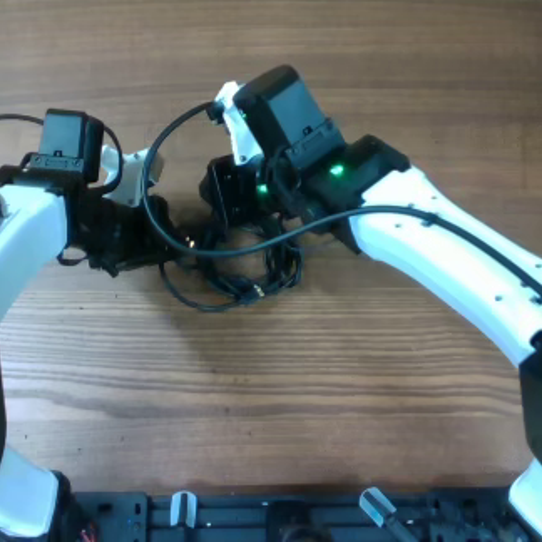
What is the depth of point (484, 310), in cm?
48.4
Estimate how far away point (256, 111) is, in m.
0.63
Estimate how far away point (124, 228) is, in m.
0.78
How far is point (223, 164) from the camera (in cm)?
72.1
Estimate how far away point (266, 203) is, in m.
0.71
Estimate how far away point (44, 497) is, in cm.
66.5
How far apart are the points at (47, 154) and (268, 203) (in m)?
0.21
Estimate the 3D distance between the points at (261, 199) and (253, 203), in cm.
1.7
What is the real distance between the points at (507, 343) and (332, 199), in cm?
16.7
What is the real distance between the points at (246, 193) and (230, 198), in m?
0.02
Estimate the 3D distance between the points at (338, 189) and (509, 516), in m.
0.36
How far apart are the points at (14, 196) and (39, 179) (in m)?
0.04
